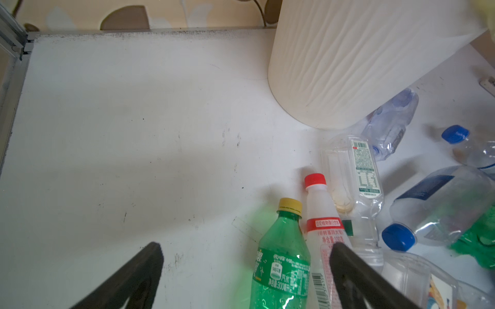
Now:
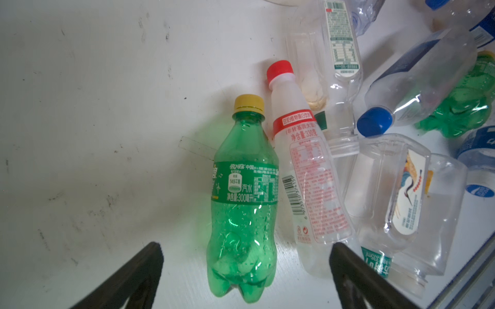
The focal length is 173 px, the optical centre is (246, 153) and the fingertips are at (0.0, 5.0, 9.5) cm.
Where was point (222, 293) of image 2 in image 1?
out of view
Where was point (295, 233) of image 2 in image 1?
out of view
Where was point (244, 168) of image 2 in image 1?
[284, 260]
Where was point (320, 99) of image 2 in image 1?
[347, 204]
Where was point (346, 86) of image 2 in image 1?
[369, 205]
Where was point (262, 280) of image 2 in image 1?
out of view
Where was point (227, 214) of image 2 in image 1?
[261, 294]
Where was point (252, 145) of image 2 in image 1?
[290, 241]
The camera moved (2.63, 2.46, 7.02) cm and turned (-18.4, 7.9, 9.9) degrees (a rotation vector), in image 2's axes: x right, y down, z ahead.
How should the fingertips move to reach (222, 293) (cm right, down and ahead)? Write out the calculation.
In image 1: out of view, so can't triangulate
Depth ~ 13.5 cm
Right of the camera ~ -1.9 cm
Down from the camera ~ 10.2 cm
Offset = (right, down, depth) - fingertips = (-1.9, 10.2, 13.5) - (0.0, 5.0, 9.5) = (-1.9, 5.2, 4.0) cm
If I closed now, would that point be between the fingertips? no
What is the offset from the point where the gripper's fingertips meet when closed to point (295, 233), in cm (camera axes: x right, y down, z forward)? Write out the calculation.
In image 1: out of view, so can't triangulate
Depth ~ 16.6 cm
Right of the camera ~ 4.7 cm
Down from the camera ~ 7.2 cm
Offset = (right, down, depth) - fingertips = (4.7, 7.2, 16.6) - (0.0, 5.0, 9.5) = (4.7, 2.2, 7.1) cm
If I closed now, would that point be between the fingertips? no
